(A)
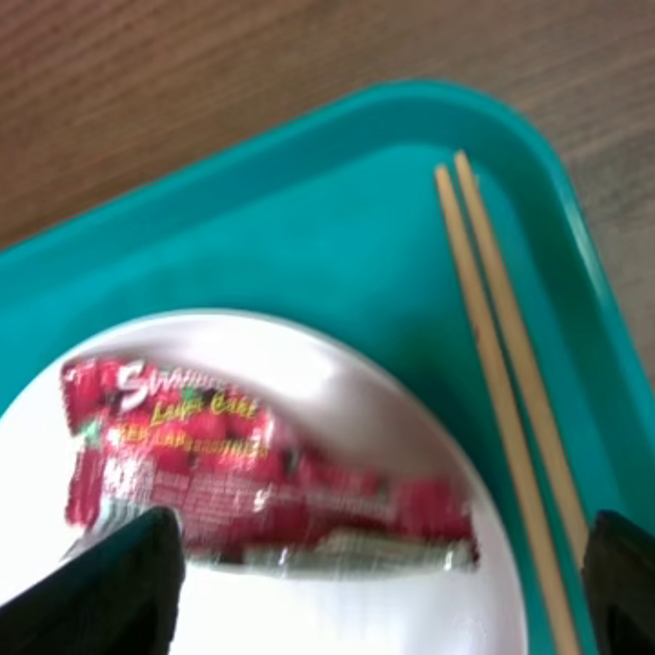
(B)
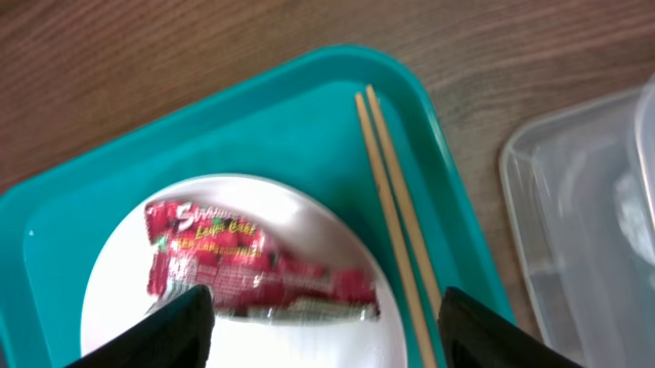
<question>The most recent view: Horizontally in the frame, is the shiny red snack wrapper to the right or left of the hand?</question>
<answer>left</answer>
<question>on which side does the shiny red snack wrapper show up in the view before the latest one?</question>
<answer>left</answer>
